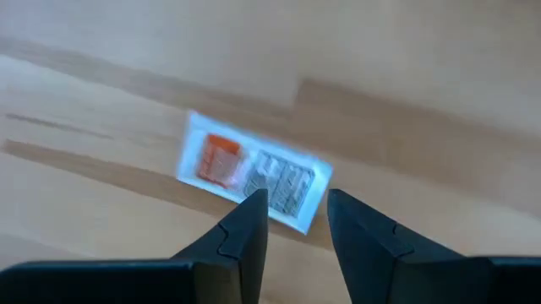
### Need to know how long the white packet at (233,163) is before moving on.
approximately 6.2 centimeters

